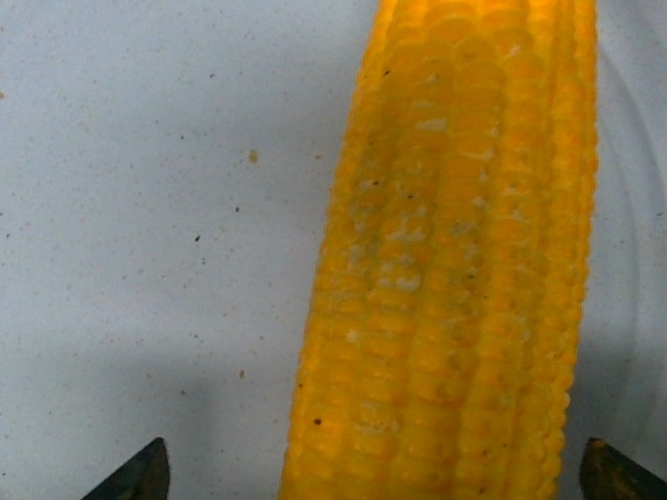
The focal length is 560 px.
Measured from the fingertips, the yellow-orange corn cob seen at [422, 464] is 21 millimetres away.
